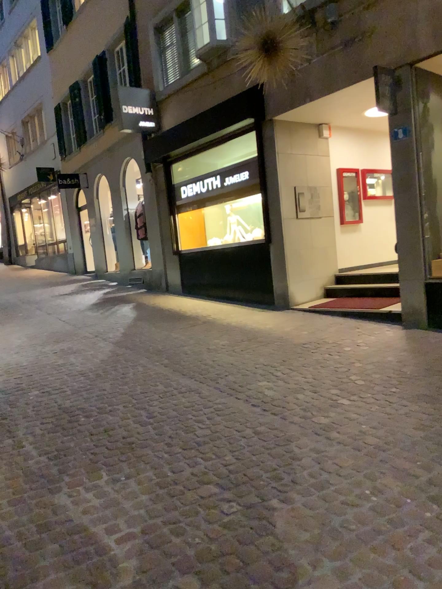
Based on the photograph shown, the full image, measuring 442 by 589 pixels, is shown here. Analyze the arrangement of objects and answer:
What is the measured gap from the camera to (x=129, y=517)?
239 centimetres

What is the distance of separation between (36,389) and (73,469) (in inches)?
66.7

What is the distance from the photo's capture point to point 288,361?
16.0 feet

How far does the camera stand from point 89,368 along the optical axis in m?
4.97

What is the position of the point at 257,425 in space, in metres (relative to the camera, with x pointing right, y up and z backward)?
(0.27, -0.97, -3.44)

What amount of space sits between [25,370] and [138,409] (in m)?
1.77

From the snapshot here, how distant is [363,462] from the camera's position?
9.34ft

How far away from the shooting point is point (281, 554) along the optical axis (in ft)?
6.86

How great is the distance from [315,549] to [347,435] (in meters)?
1.20

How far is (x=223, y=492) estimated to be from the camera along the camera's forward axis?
258 cm

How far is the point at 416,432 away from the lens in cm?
318

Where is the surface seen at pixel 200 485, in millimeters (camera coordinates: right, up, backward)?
(-108, -1081, -2660)

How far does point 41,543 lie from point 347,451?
179cm

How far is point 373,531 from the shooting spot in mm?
2225

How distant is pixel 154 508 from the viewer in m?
2.46

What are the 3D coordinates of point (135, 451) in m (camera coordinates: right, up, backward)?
(-0.54, -1.04, -3.12)
